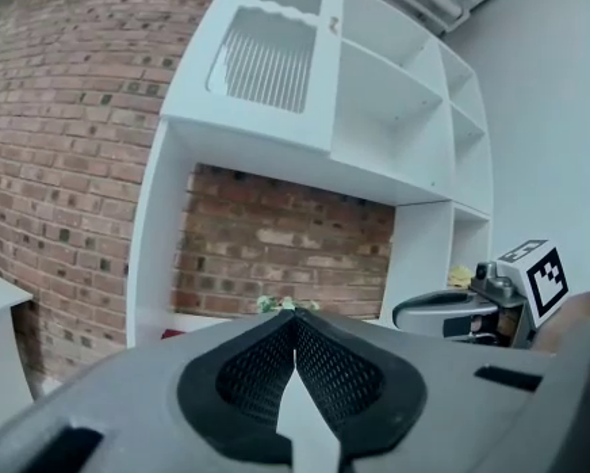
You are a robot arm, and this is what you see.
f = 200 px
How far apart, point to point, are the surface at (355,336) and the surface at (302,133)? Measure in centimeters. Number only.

32.0

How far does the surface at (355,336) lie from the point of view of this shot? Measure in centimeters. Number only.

8.6

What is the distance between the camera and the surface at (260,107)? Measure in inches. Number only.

11.6

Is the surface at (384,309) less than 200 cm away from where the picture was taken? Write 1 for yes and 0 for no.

1

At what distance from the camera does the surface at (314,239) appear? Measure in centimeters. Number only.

68.4

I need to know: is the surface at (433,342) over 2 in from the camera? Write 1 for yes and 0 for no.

1

